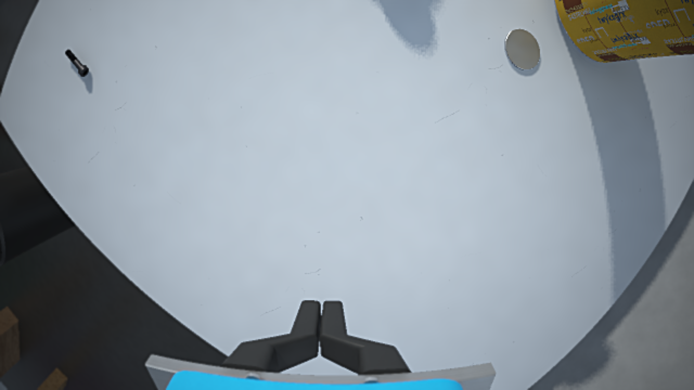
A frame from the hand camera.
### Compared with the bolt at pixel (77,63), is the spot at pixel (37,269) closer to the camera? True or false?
false

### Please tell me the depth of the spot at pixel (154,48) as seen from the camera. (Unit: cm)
Roughly 15.0 centimetres from the viewpoint.

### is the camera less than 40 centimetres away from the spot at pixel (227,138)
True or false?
true

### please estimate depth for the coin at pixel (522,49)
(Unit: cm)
Roughly 15.1 centimetres.

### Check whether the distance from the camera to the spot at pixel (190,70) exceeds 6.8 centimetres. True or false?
true

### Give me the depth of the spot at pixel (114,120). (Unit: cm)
Approximately 16.0 centimetres.

